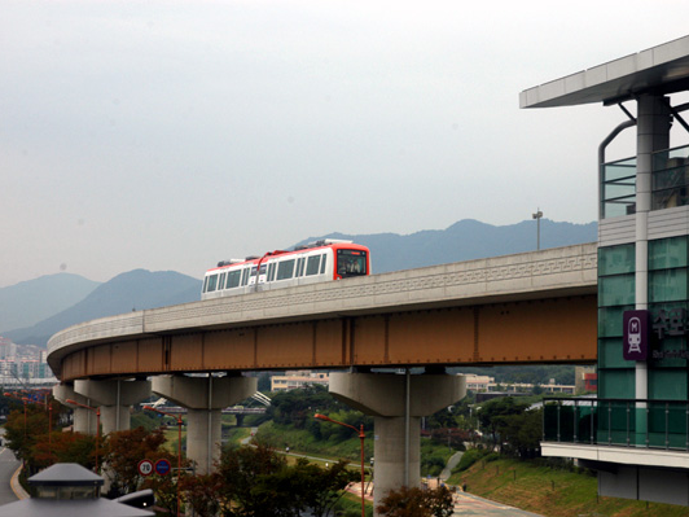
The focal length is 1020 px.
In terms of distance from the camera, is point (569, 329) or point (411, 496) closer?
point (569, 329)

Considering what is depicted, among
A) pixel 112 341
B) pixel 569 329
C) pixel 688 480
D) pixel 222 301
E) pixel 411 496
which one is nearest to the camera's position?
pixel 688 480

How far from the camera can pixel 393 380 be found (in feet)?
156

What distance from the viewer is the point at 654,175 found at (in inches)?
1102

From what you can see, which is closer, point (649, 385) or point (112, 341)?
point (649, 385)

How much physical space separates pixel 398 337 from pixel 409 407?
539cm

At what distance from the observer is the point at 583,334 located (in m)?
33.8

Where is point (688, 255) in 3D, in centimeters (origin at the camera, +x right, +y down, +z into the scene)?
(905, -7, 2673)

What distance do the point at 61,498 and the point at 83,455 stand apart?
69.2 meters

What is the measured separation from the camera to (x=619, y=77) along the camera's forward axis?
27594 millimetres

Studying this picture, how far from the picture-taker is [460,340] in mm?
39500

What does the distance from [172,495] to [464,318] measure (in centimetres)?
3077

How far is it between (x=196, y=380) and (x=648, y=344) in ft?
144

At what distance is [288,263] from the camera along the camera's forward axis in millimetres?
62812

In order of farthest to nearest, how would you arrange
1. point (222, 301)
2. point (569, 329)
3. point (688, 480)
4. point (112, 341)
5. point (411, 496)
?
point (112, 341) → point (222, 301) → point (411, 496) → point (569, 329) → point (688, 480)

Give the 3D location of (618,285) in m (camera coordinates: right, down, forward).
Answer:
(7.70, 0.77, 28.58)

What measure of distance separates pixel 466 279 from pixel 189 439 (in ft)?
121

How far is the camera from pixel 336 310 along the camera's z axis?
43.7 meters

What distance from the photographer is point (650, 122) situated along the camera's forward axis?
28375 mm

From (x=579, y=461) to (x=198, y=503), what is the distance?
3198 cm

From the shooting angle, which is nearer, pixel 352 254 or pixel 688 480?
pixel 688 480

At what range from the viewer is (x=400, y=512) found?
1671 inches

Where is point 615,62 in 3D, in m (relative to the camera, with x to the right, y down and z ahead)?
(7.45, -5.37, 27.89)
